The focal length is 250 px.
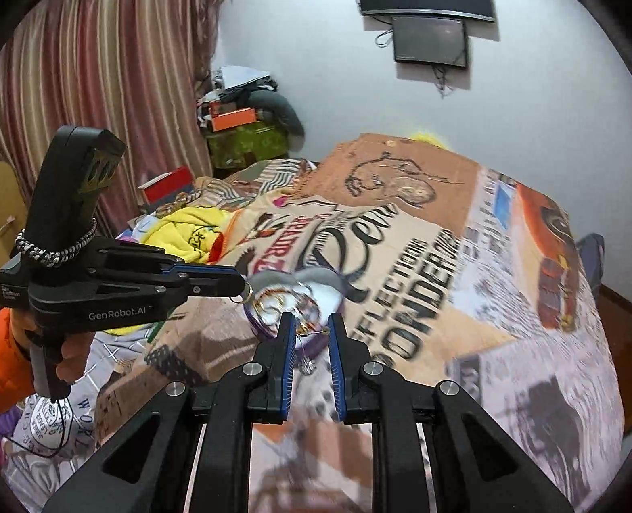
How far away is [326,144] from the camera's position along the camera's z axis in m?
1.62

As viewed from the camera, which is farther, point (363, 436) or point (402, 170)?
point (402, 170)

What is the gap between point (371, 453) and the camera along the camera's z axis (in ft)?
0.49

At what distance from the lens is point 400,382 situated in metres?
0.07

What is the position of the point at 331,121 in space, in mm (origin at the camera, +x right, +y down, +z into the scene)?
(112, -900, 1484)

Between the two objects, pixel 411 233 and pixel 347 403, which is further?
pixel 411 233

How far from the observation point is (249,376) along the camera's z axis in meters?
0.07

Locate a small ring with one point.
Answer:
(248,294)

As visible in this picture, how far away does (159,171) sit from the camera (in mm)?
1514

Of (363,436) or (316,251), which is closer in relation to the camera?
(363,436)

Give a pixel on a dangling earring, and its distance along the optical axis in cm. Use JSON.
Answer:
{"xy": [306, 365], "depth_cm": 21.0}

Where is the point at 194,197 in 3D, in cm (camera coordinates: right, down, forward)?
(-49.3, -24.6, 91.3)

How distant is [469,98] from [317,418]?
1445mm

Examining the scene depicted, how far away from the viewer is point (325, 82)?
4.362ft

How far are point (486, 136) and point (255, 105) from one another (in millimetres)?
1397

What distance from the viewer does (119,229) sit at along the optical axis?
1.35 meters

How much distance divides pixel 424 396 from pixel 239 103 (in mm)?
1731

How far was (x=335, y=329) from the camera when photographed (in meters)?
0.10

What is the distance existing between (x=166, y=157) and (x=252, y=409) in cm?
197.9
